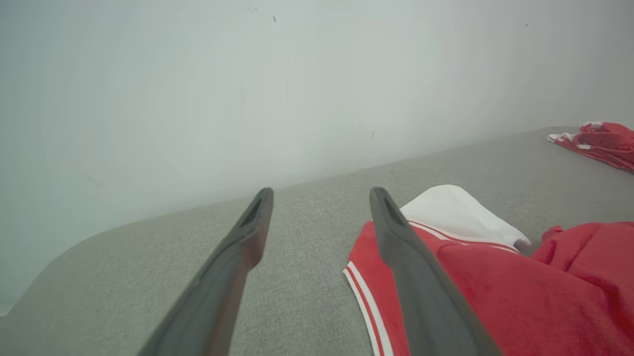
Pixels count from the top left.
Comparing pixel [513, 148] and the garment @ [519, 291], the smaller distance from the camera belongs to the garment @ [519, 291].
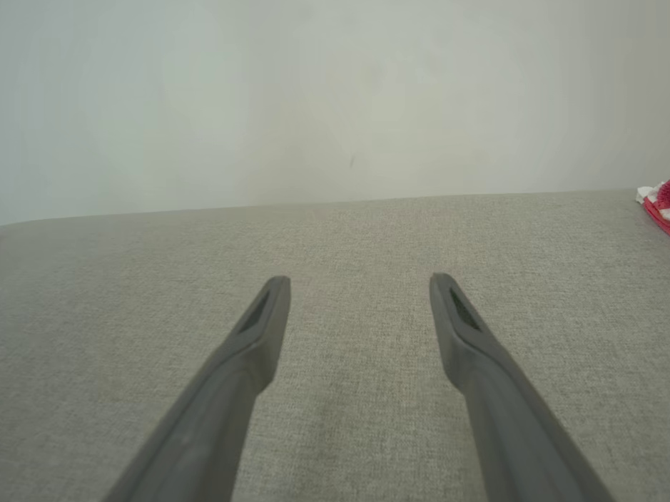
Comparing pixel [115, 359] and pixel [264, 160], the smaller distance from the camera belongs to pixel [115, 359].
